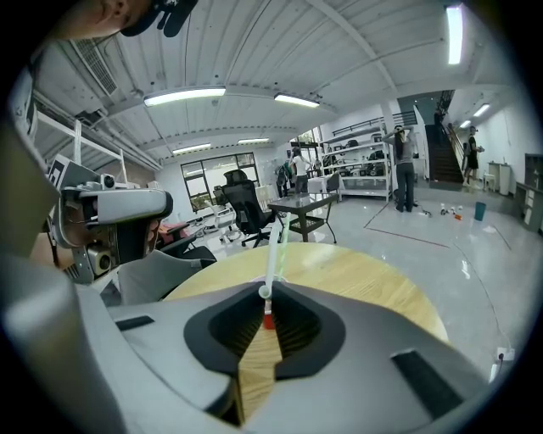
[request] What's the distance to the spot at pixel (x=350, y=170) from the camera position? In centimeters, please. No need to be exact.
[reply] ~301 centimeters
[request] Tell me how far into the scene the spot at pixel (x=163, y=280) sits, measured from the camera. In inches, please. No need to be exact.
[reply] ~18 inches
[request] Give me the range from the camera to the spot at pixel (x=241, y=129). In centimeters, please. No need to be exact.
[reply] ~331 centimeters
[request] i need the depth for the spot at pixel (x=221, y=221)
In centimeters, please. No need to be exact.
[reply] ~200 centimeters
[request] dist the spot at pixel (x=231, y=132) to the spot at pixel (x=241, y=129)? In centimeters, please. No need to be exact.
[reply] ~33 centimeters
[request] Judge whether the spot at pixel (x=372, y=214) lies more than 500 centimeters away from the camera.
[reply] no
